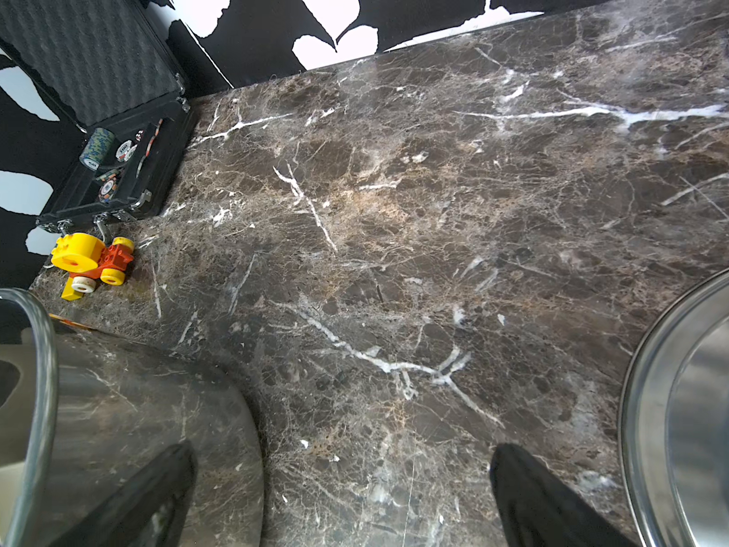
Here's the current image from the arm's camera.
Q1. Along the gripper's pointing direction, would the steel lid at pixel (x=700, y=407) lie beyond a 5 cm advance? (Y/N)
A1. Y

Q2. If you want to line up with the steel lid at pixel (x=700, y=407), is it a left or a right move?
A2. right

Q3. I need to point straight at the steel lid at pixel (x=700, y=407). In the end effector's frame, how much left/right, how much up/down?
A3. right: 20.2 cm / down: 4.8 cm

